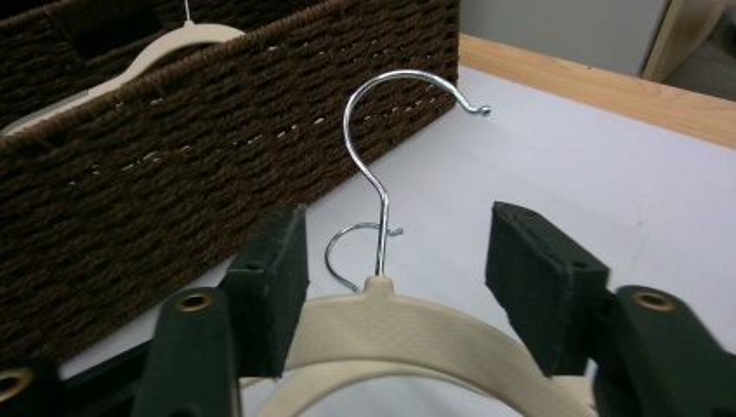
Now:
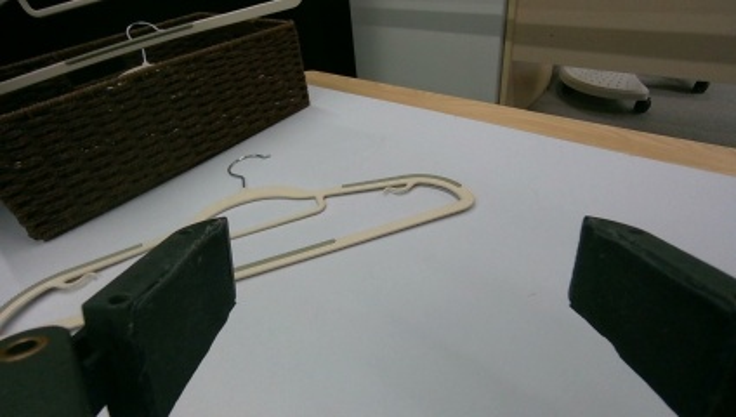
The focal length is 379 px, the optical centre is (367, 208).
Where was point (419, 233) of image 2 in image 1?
out of view
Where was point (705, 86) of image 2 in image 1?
out of view
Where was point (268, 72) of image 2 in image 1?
[402, 55]
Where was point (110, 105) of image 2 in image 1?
[92, 157]
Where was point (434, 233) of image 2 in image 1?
out of view
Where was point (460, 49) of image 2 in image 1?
out of view
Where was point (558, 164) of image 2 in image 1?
out of view
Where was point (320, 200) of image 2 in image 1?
out of view
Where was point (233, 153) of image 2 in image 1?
[331, 211]
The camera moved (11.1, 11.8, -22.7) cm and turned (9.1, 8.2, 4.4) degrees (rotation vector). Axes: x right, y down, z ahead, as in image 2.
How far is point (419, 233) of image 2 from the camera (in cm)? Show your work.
In image 1: out of view, so can't triangulate
Depth ≈ 32.7 cm
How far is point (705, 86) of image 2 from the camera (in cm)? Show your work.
In image 1: out of view, so can't triangulate
Depth ≈ 166.1 cm
